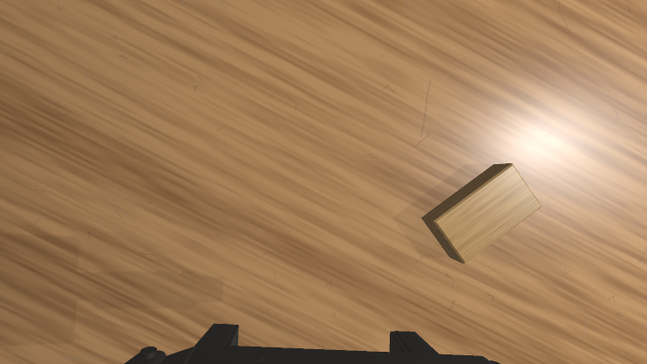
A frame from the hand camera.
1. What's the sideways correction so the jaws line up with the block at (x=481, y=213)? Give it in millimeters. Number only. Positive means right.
98
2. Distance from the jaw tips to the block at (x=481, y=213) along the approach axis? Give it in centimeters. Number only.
6.4
